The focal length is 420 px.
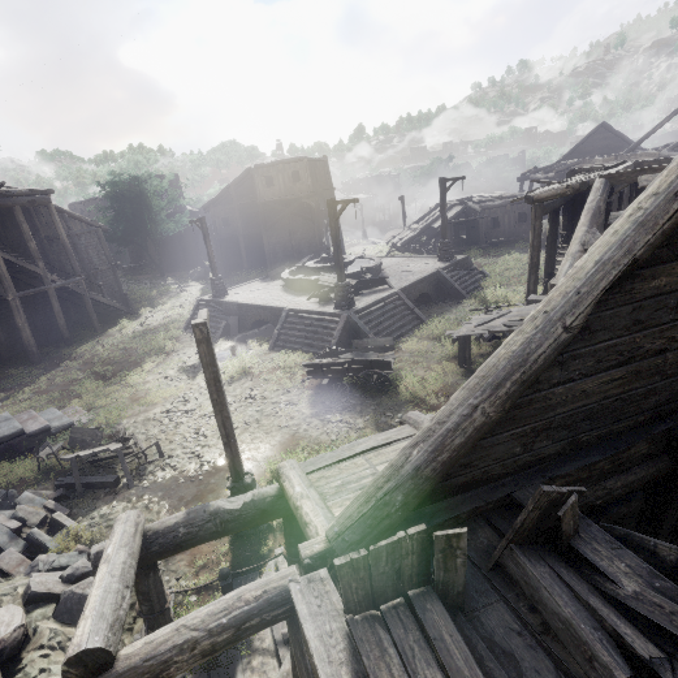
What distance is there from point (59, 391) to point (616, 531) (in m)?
22.0

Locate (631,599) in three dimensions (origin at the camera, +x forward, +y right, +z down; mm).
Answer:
(3420, 2263, 2025)

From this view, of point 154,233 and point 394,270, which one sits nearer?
point 394,270

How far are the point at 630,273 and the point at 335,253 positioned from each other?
14.6 metres

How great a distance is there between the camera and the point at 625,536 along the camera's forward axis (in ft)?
13.3

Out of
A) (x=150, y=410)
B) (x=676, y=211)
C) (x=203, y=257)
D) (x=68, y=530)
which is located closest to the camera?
(x=676, y=211)

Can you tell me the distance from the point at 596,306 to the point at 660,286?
856mm

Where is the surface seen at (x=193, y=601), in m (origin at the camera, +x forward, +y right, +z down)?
(7.59, -2.73, 4.88)

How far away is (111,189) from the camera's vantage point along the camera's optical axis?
39051mm

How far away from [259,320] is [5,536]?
50.8 ft

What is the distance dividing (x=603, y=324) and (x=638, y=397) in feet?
3.93

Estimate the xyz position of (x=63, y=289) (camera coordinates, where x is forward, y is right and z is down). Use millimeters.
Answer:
(26474, -18409, -3298)

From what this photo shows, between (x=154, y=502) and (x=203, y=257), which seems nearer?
(x=154, y=502)

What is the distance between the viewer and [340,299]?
18.8 meters

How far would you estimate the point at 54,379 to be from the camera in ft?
68.2

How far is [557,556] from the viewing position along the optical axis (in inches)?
153

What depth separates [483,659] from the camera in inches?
127

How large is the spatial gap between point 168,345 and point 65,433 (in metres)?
8.08

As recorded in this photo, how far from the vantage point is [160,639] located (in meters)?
3.63

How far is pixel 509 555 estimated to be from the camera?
3.78 meters

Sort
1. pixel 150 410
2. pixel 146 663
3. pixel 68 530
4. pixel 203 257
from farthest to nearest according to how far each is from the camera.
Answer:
1. pixel 203 257
2. pixel 150 410
3. pixel 68 530
4. pixel 146 663

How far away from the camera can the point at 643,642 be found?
312 centimetres

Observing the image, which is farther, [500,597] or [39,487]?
[39,487]
